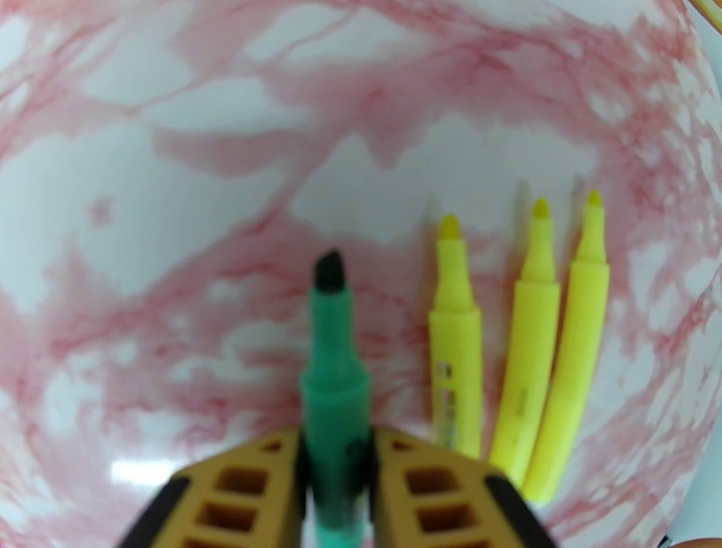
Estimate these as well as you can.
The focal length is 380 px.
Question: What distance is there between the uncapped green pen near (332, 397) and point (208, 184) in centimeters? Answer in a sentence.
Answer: A string stretched from the uncapped green pen near (332, 397) to point (208, 184) would measure 6.4 cm.

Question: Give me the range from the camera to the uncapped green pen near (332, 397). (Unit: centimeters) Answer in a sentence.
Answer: By my estimate, the uncapped green pen near (332, 397) is 7.2 cm from the camera.

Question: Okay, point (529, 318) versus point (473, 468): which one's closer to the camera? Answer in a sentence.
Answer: In the depth comparison of point (529, 318) and point (473, 468), the closer one is point (473, 468).

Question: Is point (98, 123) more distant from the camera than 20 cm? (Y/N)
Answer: N.

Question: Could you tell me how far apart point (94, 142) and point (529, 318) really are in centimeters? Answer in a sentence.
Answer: As the crow flies, point (94, 142) to point (529, 318) is 14.2 cm.

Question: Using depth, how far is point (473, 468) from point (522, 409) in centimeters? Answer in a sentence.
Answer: Point (522, 409) lies at a distance from point (473, 468) of about 4.6 cm.

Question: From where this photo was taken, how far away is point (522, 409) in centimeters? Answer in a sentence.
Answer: By my estimate, point (522, 409) is 10.1 cm from the camera.

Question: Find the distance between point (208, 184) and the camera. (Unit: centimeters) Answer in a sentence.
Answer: The camera sees point (208, 184) at a depth of 9.7 cm.

